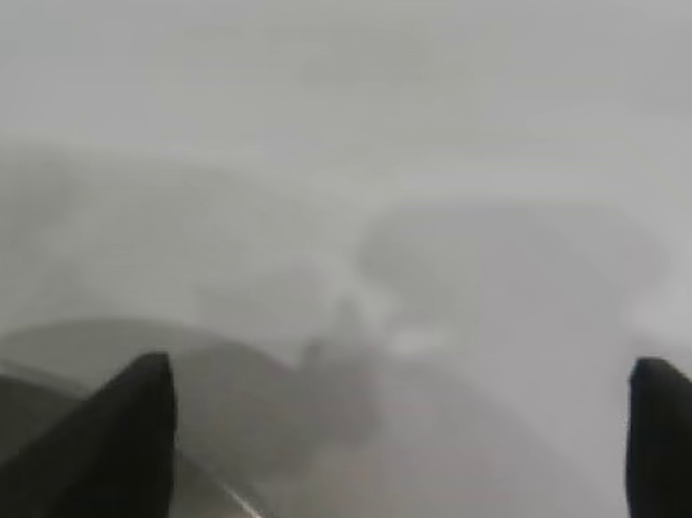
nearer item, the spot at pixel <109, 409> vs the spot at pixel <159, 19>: the spot at pixel <109, 409>
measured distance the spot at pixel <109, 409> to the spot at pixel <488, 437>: 168 millimeters
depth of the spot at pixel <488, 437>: 255 millimeters
